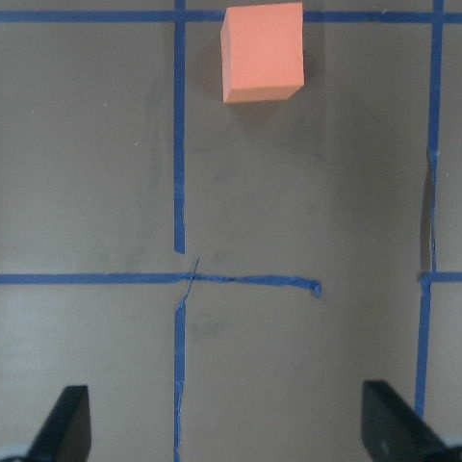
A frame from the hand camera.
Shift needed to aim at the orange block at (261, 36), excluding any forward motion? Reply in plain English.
The offset is 1.6 in right and 7.5 in up.
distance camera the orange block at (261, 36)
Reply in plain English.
Roughly 13.7 in from the viewpoint.
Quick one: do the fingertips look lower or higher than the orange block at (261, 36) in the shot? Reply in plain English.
In the shot, the fingertips appear lower than the orange block at (261, 36).
